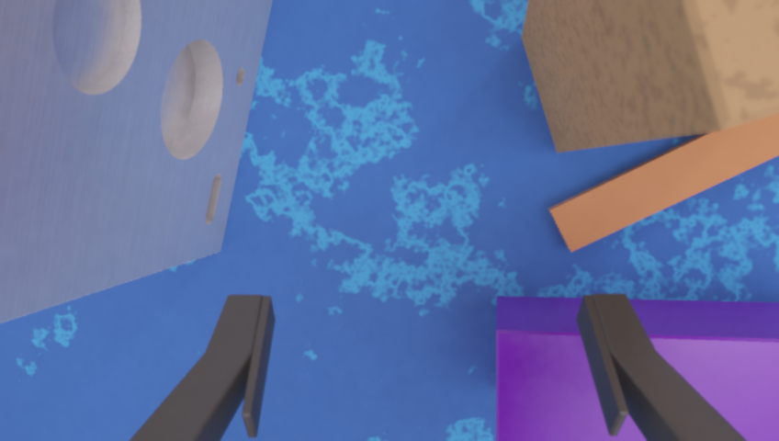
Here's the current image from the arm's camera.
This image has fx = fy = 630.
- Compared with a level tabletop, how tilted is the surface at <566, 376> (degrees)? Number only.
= 0
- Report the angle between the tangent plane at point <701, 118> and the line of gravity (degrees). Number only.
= 0
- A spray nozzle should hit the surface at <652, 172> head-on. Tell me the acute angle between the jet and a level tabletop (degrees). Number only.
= 90
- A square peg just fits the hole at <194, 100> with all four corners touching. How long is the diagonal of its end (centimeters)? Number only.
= 3.7
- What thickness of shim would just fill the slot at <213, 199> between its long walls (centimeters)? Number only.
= 0.7
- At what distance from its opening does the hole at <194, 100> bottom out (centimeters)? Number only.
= 1.0
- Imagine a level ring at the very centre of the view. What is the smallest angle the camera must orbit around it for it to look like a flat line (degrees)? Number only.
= 79
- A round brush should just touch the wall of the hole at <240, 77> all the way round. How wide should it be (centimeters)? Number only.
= 0.7
